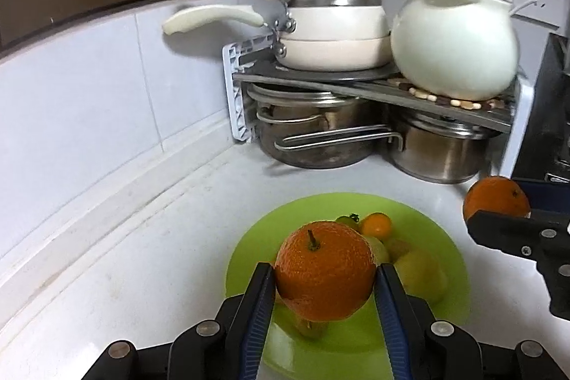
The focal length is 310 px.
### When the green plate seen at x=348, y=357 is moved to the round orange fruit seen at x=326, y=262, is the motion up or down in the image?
up

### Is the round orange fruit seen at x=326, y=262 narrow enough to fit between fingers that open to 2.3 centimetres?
No

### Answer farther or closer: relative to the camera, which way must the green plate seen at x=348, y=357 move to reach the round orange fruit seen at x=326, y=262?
closer

